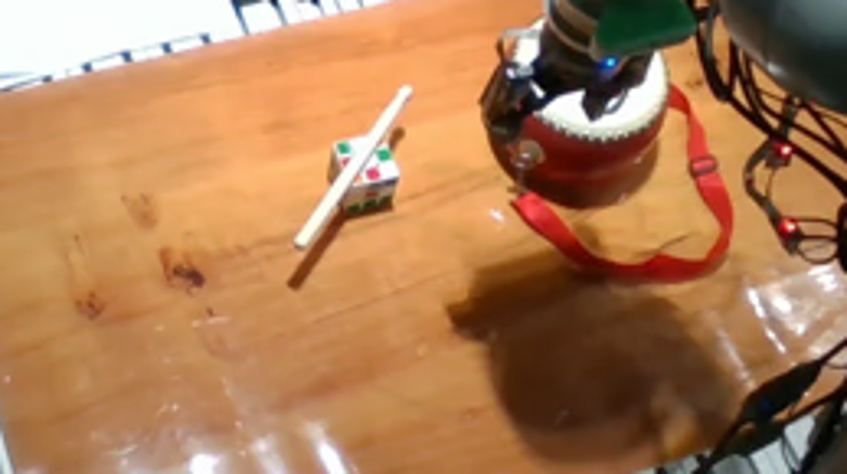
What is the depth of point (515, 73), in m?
1.233
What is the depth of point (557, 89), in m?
1.252
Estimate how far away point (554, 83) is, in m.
1.254
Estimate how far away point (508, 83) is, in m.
1.234
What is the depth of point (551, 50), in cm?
121.5
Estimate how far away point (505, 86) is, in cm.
124.0
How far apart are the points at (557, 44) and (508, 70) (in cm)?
5.1
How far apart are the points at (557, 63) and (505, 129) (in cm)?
10.4
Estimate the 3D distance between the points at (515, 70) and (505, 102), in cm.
3.1
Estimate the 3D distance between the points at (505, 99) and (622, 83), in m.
0.127
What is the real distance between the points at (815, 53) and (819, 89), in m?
0.026
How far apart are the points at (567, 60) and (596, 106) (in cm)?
14.3
